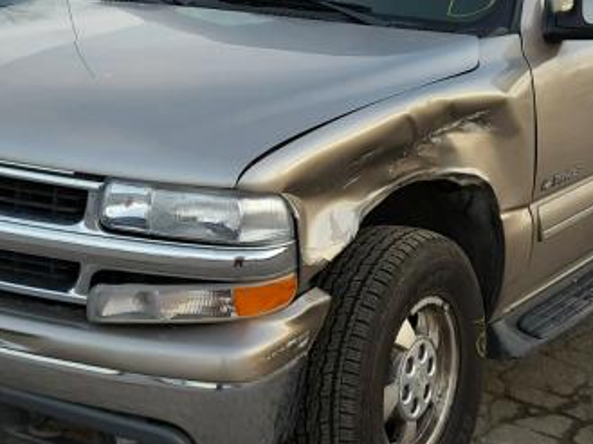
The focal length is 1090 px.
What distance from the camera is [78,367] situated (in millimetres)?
2420

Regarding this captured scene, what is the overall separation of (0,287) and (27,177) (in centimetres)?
28

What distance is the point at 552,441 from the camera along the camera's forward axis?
145 inches

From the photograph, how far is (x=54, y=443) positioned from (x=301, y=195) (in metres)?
0.85

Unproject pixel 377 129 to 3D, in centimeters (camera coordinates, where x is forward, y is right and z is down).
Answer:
(264, 20, -23)

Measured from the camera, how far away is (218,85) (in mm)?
2691

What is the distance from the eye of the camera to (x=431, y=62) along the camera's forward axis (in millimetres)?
2997

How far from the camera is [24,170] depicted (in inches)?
96.7

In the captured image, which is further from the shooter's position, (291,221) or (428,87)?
(428,87)

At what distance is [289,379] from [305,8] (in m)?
1.42

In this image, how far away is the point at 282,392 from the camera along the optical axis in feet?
8.17

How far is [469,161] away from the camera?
3035 mm

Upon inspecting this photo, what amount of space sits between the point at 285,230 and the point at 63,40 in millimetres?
1129

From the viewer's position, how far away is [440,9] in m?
3.36

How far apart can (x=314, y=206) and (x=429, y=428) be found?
0.95m

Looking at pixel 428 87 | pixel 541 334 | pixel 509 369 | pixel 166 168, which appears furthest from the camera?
pixel 509 369

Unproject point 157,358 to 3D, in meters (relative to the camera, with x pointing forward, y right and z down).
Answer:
(2.37, -0.30, 0.30)

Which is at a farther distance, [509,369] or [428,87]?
[509,369]

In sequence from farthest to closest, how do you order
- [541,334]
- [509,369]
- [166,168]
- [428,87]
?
[509,369], [541,334], [428,87], [166,168]

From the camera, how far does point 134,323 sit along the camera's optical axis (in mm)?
2420

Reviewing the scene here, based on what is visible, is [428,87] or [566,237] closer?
[428,87]

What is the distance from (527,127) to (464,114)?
0.36m

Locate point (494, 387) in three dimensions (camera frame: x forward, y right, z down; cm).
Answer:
(408, 73, 61)
